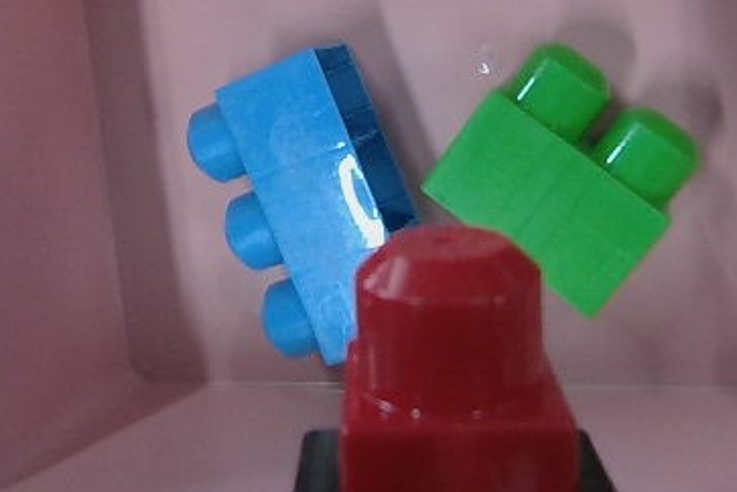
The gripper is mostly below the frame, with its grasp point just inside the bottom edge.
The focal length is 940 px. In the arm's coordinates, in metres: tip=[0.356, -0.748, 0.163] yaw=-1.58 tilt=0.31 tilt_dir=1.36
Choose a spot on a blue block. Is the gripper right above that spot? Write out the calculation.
Blue block: at (293, 127)
Spot straight below the gripper: (445, 486)
Error right in the image ≈ -0.076 m
Error up in the image ≈ 0.058 m
Image right, in the arm's axes = (cos(yaw), sin(yaw)) = (cos(-1.58), sin(-1.58)) = (-0.009, -1.000)
Image up, in the arm's axes = (-sin(yaw), cos(yaw)) = (1.000, -0.009)
Move = error right × image right + error up × image up = -0.076 × (-0.009, -1.000) + 0.058 × (1.000, -0.009) = (0.059, 0.075) m
Goal = tip + move = (0.356, -0.748) + (0.059, 0.075) = (0.415, -0.673) m
Distance to move = √(0.059² + 0.075²) = 0.095 m
Lined up (within 0.02 m)? 0.095 ≥ 0.02, so no
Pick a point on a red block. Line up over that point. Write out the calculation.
Red block: at (459, 440)
Spot straight below the gripper: (445, 486)
Error right in the image ≈ 0.012 m
Error up in the image ≈ 0.023 m
Image right, in the arm's axes = (cos(yaw), sin(yaw)) = (cos(-1.58), sin(-1.58)) = (-0.009, -1.000)
Image up, in the arm's axes = (-sin(yaw), cos(yaw)) = (1.000, -0.009)
Move = error right × image right + error up × image up = 0.012 × (-0.009, -1.000) + 0.023 × (1.000, -0.009) = (0.023, -0.012) m
Goal = tip + move = (0.356, -0.748) + (0.023, -0.012) = (0.379, -0.760) m
Distance to move = √(0.023² + (-0.012)²) = 0.026 m
Lined up to begin with (within 0.02 m)? 0.026 ≥ 0.02, so no
